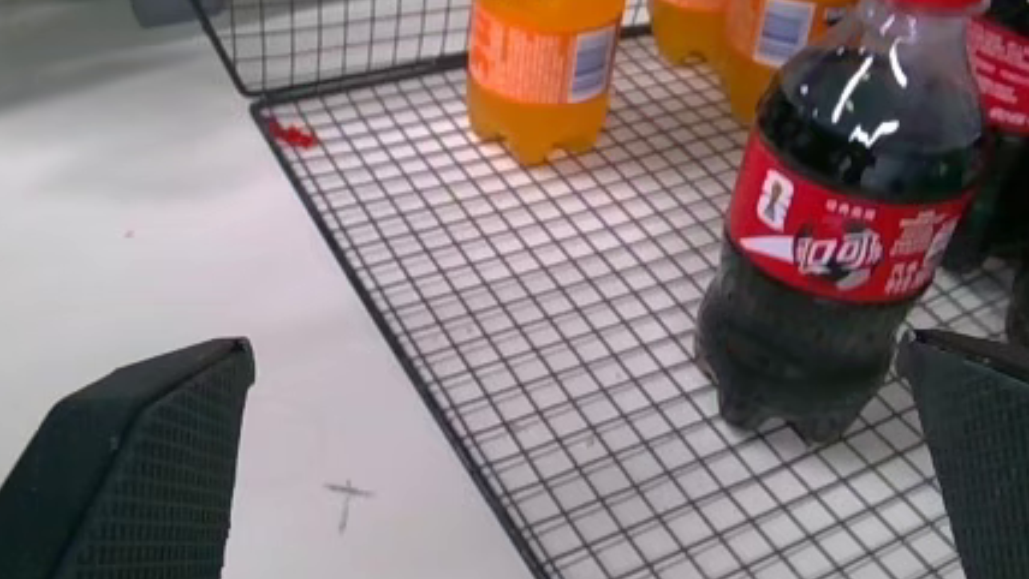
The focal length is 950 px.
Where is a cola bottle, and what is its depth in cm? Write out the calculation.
Position in the image: (849, 207)
Endpoints: (749, 140), (965, 207)
Apparent span = √((965 - 749)² + (207 - 140)²) = 226 px
Actual span ≈ 5.9 cm
Distance = focal length · actual span / apparent span = 950 · 5.9 / 226 = 24.8 cm
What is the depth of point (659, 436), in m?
0.30
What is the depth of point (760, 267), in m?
0.27
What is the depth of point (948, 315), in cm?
35.1
